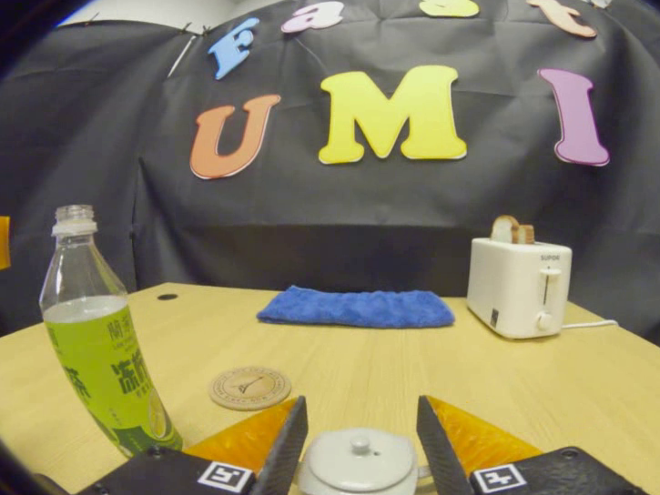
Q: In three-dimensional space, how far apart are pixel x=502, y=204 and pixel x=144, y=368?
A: Just about 66.4 cm.
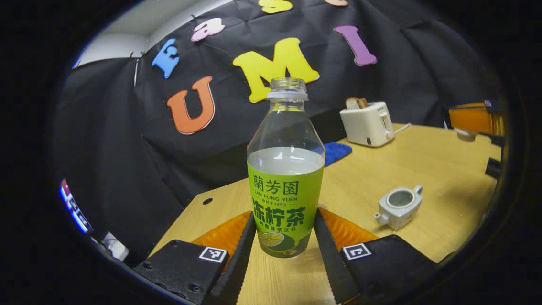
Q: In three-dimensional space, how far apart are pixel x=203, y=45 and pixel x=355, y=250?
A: Just about 98.4 cm.
